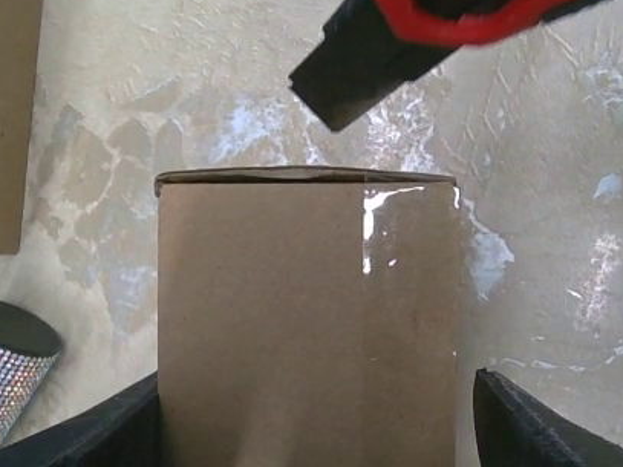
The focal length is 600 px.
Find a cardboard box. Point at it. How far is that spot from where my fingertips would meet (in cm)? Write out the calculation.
Where the fingertips would meet: at (331, 386), depth ~ 14.8 cm
Cardboard box: at (309, 282), depth ~ 11.4 cm
Forward = object depth - fingertip depth = 11.4 - 14.8 = -3.4 cm
Right of the fingertips ~ -0.2 cm
Down from the fingertips ~ -2.5 cm
Distance = sqrt(forward**2 + right**2 + down**2) = sqrt((-3.4)**2 + (-0.2)**2 + (-2.5)**2) = 4.2 cm
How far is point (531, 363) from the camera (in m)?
0.211
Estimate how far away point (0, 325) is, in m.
0.213
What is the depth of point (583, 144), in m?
0.205
